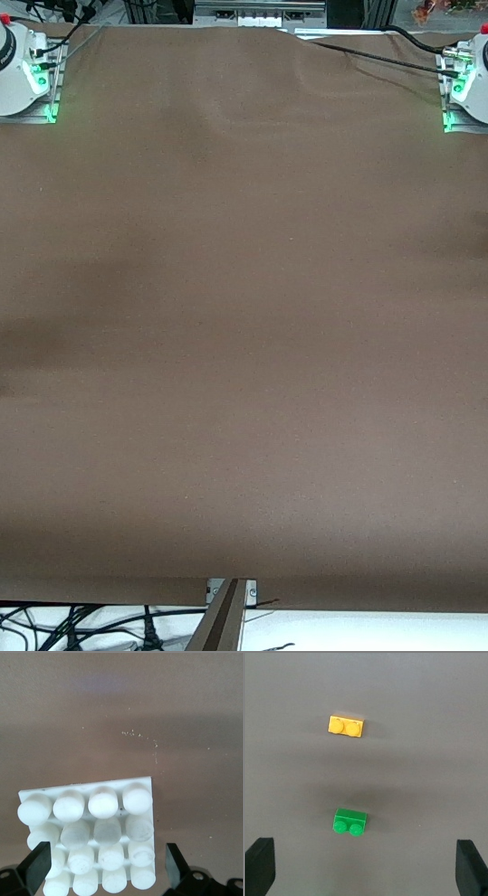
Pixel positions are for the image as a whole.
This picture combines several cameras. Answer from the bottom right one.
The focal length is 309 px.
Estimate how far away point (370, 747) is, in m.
0.629
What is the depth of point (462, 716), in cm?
61.8
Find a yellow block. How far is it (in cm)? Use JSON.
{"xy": [347, 726], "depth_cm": 57.7}
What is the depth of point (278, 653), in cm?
59.6
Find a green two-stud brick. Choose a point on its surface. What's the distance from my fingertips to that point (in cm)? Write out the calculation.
Where the fingertips would meet: at (367, 846), depth: about 16.4 cm
Green two-stud brick: at (351, 821), depth: about 61.4 cm
Ahead = object depth - fingertip depth = 61.4 - 16.4 = 45.0 cm
Right of the fingertips: about -5.9 cm
Down from the fingertips: about 12.2 cm
Straight-line distance = sqrt(ahead^2 + right^2 + down^2) = sqrt(45.0^2 + (-5.9)^2 + 12.2^2) = 47.0 cm
